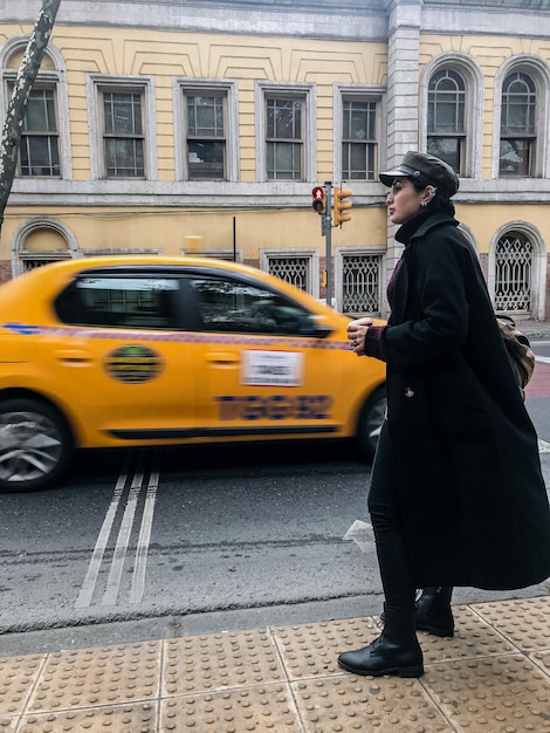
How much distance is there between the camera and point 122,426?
15.6 ft

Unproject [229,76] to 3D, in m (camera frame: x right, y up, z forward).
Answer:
(-1.19, 7.63, 16.08)

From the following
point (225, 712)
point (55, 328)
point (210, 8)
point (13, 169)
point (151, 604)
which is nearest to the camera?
point (225, 712)

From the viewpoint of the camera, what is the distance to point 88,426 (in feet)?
15.4

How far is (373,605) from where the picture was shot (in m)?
3.02

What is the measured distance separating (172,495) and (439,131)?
15.9 m

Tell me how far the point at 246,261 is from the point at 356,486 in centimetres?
1269

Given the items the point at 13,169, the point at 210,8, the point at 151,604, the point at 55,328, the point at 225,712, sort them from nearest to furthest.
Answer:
the point at 225,712
the point at 151,604
the point at 55,328
the point at 13,169
the point at 210,8

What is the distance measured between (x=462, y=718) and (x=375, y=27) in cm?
1799

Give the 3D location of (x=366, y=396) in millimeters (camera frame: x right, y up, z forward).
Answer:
(762, -247, 5059)

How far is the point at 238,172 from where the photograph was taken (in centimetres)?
1648

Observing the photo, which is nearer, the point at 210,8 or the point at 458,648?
the point at 458,648

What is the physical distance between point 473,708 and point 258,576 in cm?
148

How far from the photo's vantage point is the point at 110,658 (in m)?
2.52

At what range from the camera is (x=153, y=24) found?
15.5 m

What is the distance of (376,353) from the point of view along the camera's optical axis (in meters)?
2.27

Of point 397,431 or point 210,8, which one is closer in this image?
point 397,431

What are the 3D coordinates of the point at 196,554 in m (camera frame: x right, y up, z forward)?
(-0.48, -1.14, 3.70)

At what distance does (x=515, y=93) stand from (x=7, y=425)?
17867 millimetres

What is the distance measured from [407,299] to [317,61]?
1630cm

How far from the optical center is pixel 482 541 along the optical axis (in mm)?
2162

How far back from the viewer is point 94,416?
184 inches
